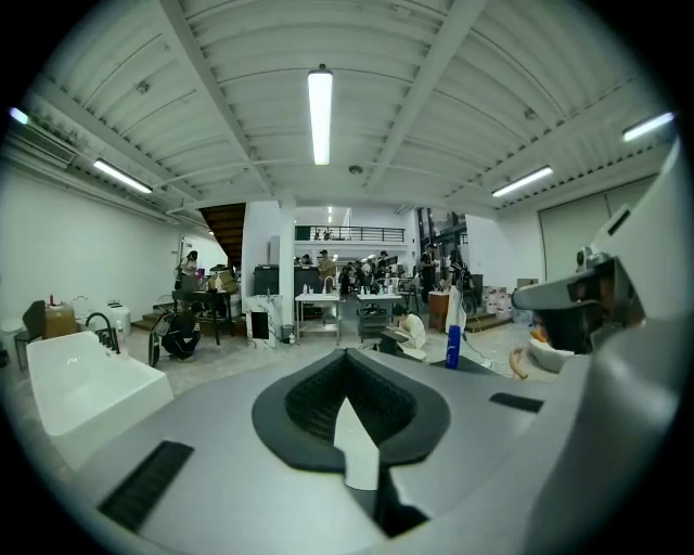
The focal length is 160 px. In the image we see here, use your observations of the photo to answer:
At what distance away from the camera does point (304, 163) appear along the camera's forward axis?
7.317 feet

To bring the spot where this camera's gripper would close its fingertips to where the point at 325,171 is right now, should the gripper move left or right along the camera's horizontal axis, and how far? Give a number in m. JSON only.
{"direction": "left", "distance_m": 0.331}

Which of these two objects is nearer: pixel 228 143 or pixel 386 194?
pixel 228 143

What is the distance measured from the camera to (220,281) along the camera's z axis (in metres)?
2.57

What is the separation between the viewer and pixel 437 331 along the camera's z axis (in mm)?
2903

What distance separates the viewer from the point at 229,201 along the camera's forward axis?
272.1 cm

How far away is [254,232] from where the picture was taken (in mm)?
3158

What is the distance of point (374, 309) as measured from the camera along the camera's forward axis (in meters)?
3.29

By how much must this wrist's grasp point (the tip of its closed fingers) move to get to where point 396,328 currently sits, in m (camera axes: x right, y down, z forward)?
(0.703, 0.724, 2.034)

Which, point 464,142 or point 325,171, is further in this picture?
point 325,171

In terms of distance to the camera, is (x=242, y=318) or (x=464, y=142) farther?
(x=242, y=318)

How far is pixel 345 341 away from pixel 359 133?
121.25 inches

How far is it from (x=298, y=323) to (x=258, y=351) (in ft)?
2.50

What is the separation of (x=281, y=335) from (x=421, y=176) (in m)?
3.74

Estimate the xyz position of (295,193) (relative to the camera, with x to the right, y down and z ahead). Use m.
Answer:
(-0.933, -1.505, 2.837)

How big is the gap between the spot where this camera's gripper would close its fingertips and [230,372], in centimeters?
229.5

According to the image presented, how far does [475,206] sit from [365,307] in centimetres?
386.2

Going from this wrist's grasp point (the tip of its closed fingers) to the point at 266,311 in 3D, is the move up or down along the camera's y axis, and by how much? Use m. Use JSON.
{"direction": "down", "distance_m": 0.527}

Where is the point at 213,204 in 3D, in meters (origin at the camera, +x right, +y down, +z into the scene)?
(-2.724, -1.424, 2.690)

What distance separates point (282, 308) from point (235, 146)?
2497mm

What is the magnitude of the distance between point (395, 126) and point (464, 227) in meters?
5.20

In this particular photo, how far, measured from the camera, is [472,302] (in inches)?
108.61

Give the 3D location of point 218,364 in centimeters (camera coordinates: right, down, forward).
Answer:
(-163.3, 118.8, 163.5)

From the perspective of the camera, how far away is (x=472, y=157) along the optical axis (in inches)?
71.02

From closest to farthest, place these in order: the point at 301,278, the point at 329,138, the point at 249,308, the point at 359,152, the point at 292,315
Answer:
the point at 329,138 < the point at 359,152 < the point at 249,308 < the point at 292,315 < the point at 301,278

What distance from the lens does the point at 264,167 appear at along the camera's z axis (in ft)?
7.28

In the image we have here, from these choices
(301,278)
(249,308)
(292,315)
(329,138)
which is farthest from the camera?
(301,278)
